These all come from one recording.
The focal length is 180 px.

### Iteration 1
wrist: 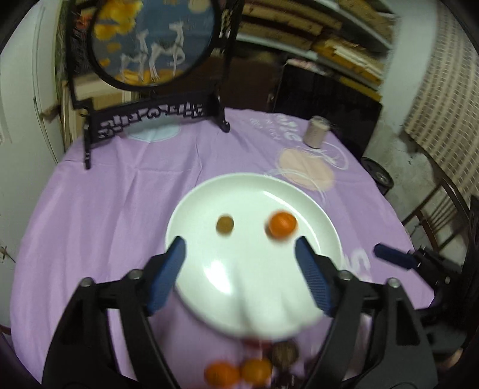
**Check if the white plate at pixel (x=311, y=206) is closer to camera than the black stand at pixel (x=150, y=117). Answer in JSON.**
{"result": true}

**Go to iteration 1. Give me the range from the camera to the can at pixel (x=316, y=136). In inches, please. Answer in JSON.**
{"result_in": 19.7}


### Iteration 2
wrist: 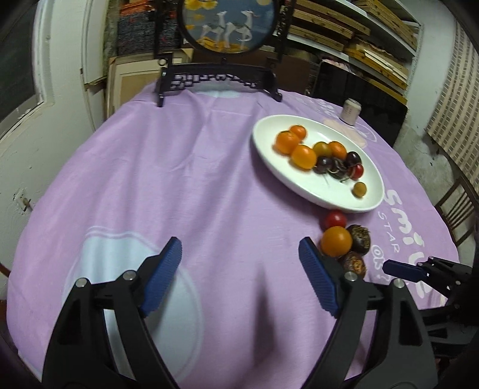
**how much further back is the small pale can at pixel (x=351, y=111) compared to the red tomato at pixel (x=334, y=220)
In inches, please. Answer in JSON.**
{"result_in": 12.5}

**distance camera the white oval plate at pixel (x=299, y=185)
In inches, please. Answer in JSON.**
{"result_in": 8.1}

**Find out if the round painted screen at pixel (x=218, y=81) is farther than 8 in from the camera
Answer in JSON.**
{"result": true}

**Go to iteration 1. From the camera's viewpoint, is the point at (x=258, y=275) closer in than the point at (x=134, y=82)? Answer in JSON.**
{"result": true}

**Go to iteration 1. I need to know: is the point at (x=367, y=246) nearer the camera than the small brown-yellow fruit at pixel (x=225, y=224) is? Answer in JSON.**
{"result": false}

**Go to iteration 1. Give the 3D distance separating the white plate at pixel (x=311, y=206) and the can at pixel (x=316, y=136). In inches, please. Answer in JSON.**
{"result_in": 11.4}

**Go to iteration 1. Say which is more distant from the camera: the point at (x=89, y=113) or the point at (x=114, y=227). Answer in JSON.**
{"result": "point at (x=89, y=113)"}

